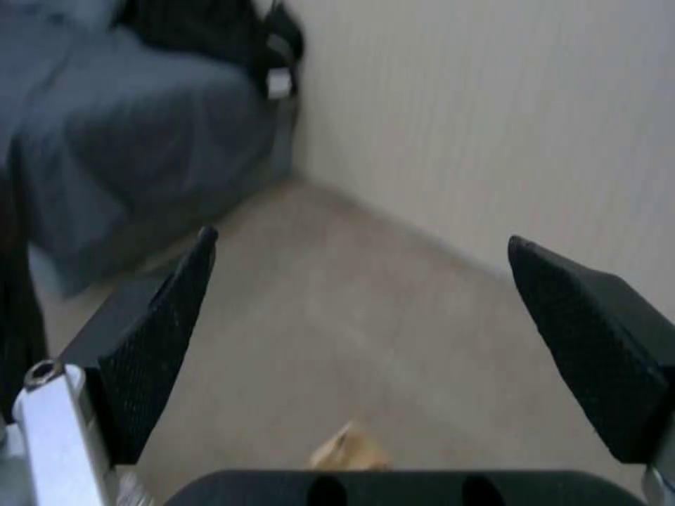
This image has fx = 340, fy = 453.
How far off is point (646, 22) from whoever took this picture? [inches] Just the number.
25.7

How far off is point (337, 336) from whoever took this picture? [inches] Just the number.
26.4

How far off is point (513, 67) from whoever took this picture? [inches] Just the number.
31.1

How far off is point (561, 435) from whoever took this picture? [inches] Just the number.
22.6

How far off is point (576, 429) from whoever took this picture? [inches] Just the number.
23.1

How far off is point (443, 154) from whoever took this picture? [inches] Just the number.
36.7

